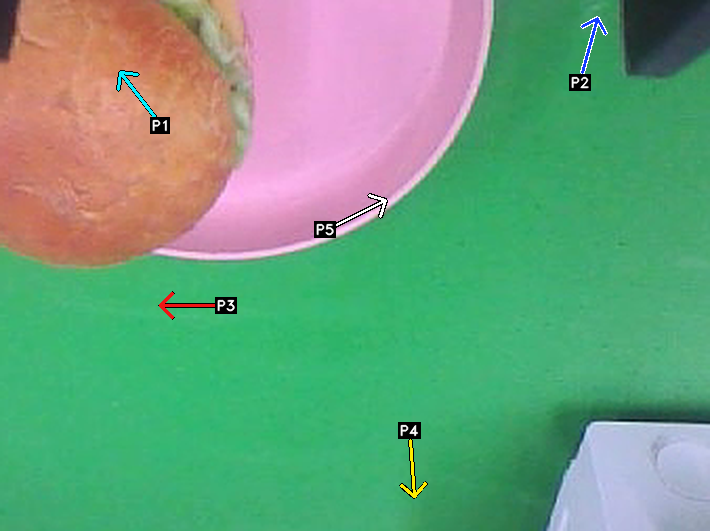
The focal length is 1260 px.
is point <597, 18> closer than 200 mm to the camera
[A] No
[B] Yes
A
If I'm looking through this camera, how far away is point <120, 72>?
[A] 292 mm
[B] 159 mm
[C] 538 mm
A
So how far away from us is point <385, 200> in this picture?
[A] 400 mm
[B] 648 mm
A
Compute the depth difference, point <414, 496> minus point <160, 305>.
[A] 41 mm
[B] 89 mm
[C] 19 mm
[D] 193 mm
B
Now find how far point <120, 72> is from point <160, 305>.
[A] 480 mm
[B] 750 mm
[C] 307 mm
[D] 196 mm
D
